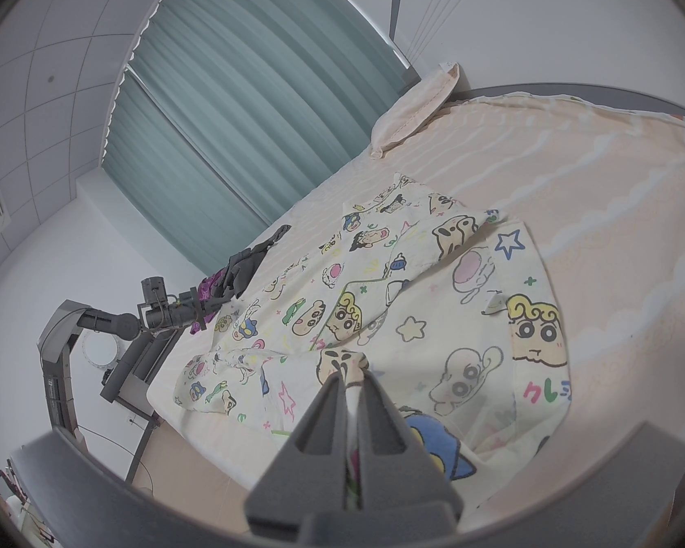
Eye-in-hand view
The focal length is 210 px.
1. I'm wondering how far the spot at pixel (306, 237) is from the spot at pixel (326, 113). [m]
1.311 metres
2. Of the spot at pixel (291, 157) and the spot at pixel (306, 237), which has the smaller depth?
the spot at pixel (306, 237)
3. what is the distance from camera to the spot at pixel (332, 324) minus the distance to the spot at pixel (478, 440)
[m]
0.127 metres
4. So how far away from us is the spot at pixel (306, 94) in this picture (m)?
1.222 metres
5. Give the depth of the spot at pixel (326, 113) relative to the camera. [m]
1.304 metres
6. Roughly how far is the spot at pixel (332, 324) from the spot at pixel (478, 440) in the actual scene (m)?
0.153 metres
